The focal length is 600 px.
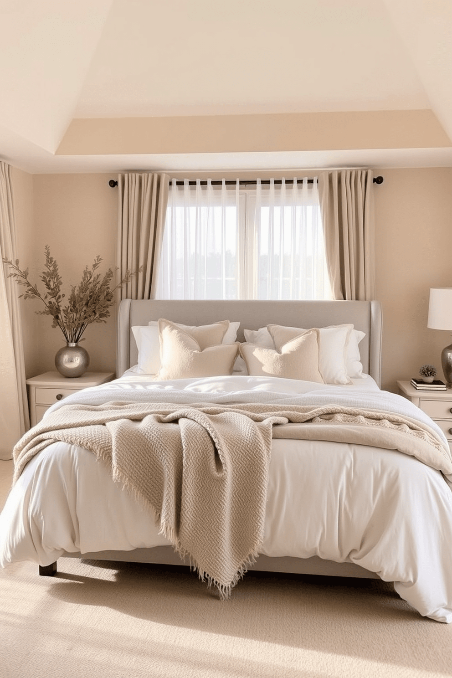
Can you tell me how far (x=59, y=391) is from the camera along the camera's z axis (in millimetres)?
4555

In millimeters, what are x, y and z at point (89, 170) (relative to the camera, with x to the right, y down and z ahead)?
(-1120, -1382, 4902)

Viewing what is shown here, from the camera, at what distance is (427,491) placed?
2428mm

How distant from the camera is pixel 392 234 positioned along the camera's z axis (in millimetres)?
4723

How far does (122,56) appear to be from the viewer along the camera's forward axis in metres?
3.88

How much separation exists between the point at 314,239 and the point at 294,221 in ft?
0.72

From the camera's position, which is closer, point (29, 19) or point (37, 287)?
point (29, 19)

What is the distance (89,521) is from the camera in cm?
247

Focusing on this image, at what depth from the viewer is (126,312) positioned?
15.6 feet

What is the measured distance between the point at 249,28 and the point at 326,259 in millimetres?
1791

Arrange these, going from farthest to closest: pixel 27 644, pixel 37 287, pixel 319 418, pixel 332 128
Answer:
pixel 37 287
pixel 332 128
pixel 319 418
pixel 27 644

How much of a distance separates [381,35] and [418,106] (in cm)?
61

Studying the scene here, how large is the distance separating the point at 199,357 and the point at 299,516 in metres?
1.69

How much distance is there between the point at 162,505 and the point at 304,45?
2946 millimetres

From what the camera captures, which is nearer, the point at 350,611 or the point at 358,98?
the point at 350,611

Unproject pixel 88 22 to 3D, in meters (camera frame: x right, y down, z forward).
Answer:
(-0.83, -1.91, 3.60)

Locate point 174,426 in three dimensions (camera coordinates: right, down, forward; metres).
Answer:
(-0.23, 0.39, 2.66)

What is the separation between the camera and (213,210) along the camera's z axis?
16.0 feet

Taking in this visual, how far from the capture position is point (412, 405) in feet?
10.9

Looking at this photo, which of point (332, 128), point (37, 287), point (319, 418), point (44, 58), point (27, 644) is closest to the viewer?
point (27, 644)

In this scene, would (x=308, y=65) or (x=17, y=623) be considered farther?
(x=308, y=65)

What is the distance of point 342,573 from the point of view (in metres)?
2.53

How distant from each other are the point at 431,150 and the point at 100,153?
2343mm
